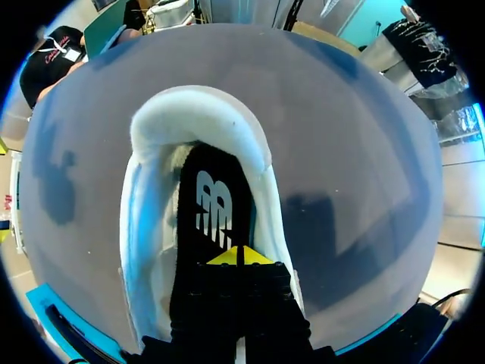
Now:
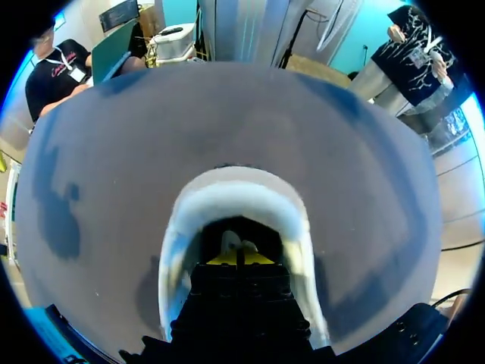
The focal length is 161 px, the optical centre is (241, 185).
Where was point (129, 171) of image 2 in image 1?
[121, 128]
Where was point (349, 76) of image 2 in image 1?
[360, 48]
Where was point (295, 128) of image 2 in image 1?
[283, 81]
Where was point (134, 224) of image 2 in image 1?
[123, 176]
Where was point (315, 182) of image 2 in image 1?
[302, 133]
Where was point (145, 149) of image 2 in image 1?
[136, 106]
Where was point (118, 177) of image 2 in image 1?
[111, 135]
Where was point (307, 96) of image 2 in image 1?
[300, 53]
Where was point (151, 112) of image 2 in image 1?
[142, 74]
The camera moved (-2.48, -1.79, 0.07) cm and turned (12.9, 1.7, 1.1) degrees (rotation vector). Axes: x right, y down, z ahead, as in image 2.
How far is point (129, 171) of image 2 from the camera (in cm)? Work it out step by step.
Same point in image 1: (121, 128)
Lens distortion: too large to triangulate
Depth ≈ 16.2 cm
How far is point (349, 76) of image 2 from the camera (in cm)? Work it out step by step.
Same point in image 1: (360, 48)
Lens distortion: too large to triangulate
Depth ≈ 150.6 cm
